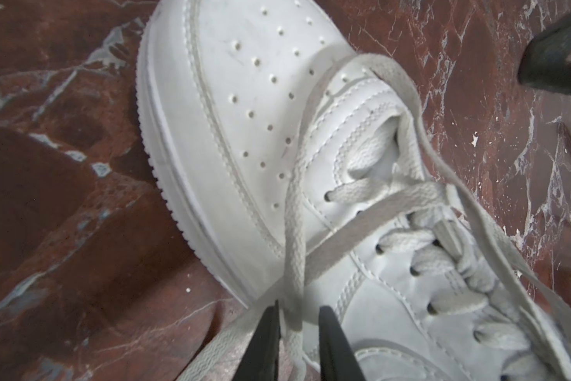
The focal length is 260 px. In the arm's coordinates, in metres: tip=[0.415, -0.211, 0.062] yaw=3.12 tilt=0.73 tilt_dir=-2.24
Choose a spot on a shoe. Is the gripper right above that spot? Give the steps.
Shoe: pixel (286, 138)
Where the gripper would land: (296, 323)
Offset right in the image ≈ -0.008 m
Offset up in the image ≈ 0.060 m
Image right, in the arm's axes = (cos(yaw), sin(yaw)) = (cos(3.12), sin(3.12)) = (-1.000, 0.022)
Image up, in the arm's axes = (-sin(yaw), cos(yaw)) = (-0.022, -1.000)
Move = offset right * image right + offset up * image up = -0.008 * (-1.000, 0.022) + 0.060 * (-0.022, -1.000) = (0.007, -0.060) m
Target = tip + move = (0.415, -0.211) + (0.007, -0.060) = (0.422, -0.271) m
Length of the move = sqrt(0.007^2 + (-0.060)^2) = 0.060 m
Lined up (within 0.02 m)? 0.060 >= 0.02, so no
